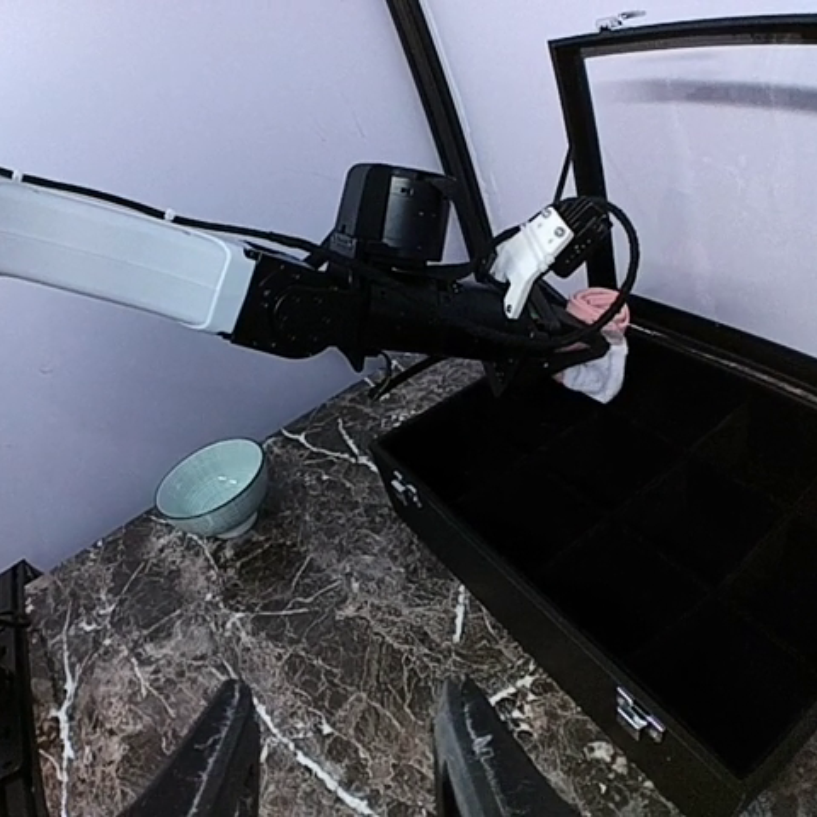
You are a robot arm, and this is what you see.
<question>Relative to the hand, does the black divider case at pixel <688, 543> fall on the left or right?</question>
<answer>right</answer>
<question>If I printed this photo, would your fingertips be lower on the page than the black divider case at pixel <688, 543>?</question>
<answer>yes</answer>
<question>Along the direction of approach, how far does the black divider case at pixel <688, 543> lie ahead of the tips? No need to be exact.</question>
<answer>around 17 cm</answer>
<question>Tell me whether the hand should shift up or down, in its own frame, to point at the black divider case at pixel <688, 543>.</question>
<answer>down</answer>
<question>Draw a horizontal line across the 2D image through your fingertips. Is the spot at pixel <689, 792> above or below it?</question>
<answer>below</answer>
